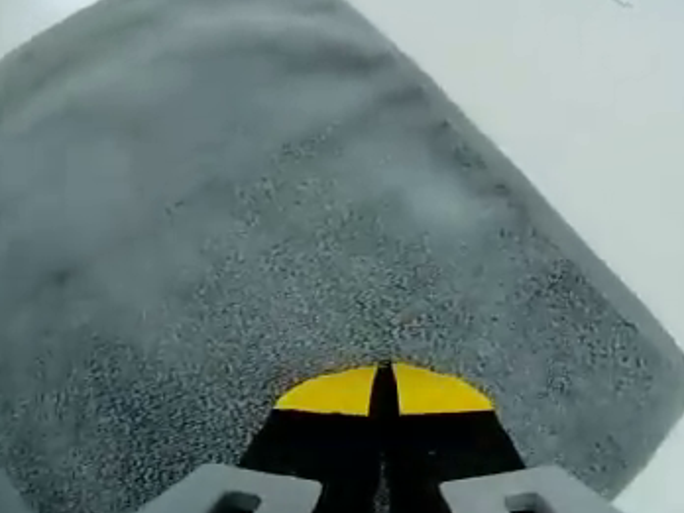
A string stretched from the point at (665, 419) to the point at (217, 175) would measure 195 millimetres.
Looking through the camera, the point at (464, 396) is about 91 millimetres away.
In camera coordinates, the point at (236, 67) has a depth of 175 millimetres.
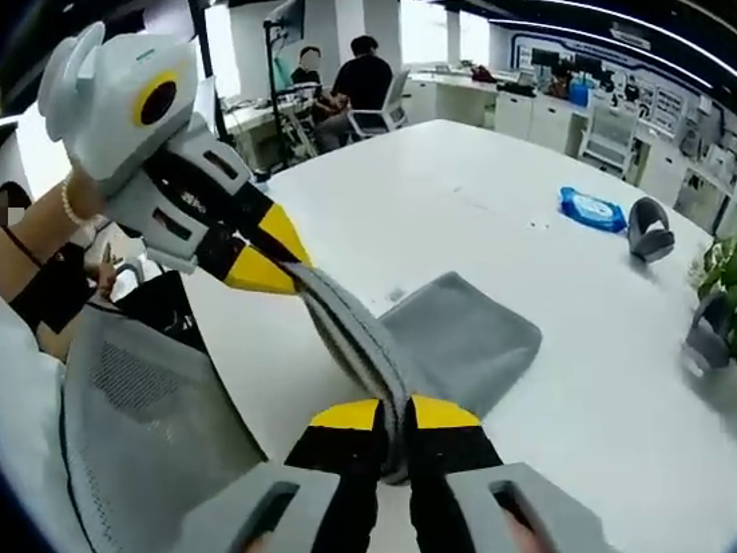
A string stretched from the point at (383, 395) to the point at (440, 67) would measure 5617 millimetres.
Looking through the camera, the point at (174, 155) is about 127 millimetres away.
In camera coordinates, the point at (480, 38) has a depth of 4164 millimetres.
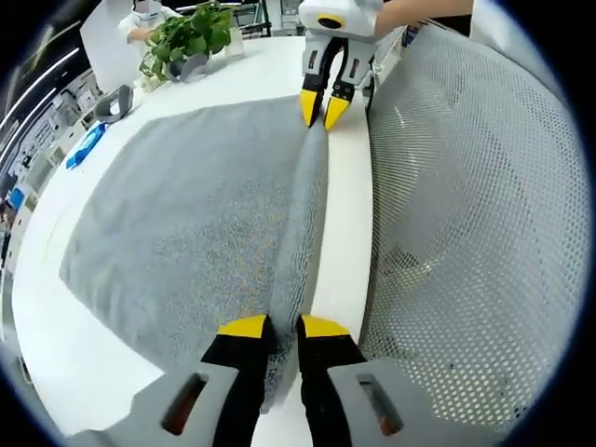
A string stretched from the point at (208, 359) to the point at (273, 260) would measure 86 millimetres.
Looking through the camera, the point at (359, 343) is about 113 millimetres away.
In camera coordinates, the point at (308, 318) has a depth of 104 millimetres.
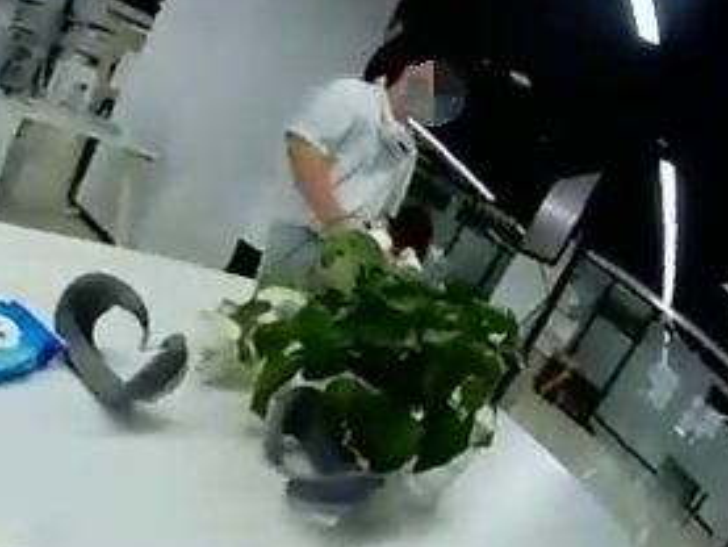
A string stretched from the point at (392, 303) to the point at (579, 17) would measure 3099 millimetres.
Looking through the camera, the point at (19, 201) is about 3115 millimetres away.
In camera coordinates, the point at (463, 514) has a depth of 840 millimetres.
